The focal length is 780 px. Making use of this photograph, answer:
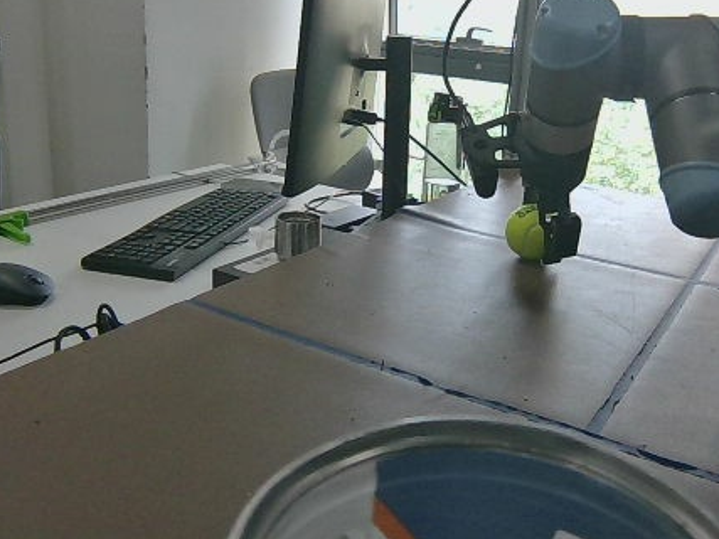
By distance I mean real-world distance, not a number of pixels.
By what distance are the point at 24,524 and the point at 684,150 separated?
547 mm

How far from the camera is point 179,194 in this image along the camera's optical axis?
60.18 inches

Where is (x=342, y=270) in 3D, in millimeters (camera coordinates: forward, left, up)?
(869, 18, -1)

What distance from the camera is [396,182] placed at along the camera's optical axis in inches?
48.81

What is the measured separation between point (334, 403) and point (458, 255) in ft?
1.271

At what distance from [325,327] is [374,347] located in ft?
0.196

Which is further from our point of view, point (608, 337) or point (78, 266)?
point (78, 266)

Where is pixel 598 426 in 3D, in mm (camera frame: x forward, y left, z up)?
(578, -177, -117)

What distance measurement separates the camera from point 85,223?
132.1 centimetres

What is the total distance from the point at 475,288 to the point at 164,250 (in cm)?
52.3

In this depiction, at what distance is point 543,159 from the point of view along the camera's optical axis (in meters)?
0.785

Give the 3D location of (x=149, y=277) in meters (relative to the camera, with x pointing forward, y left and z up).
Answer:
(1.096, 0.286, -0.009)

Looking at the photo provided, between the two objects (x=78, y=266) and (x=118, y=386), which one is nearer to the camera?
(x=118, y=386)

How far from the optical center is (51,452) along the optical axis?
52.7cm

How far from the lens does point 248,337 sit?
2.286 ft

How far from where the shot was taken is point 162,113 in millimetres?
2359

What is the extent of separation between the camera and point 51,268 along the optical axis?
1.115 meters

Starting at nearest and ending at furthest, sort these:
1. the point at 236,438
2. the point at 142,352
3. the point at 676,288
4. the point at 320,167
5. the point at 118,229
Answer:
1. the point at 236,438
2. the point at 142,352
3. the point at 676,288
4. the point at 320,167
5. the point at 118,229

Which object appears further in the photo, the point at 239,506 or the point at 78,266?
the point at 78,266

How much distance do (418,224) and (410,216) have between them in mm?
37

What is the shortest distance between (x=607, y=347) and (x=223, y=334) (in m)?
0.346

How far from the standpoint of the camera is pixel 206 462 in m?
0.522

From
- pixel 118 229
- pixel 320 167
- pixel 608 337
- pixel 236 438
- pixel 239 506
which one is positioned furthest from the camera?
pixel 118 229
